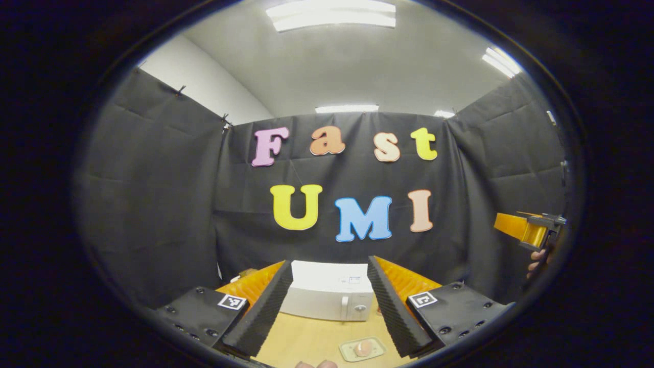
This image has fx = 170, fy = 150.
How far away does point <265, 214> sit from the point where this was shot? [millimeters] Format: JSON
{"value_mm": 1066}
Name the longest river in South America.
The Amazon
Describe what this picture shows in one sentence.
A fisheye view shows a gripper's two jaws in front of a white box-shaped appliance on a table, with colourful letters on a black curtain behind it and another gripper held at the right.
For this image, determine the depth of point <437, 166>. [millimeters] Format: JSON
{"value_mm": 1032}
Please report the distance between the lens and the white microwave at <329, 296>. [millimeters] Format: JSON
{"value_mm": 506}
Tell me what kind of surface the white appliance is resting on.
It is resting on a light wood-coloured tabletop.
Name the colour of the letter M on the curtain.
Blue
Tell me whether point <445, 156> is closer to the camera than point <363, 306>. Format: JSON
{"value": false}
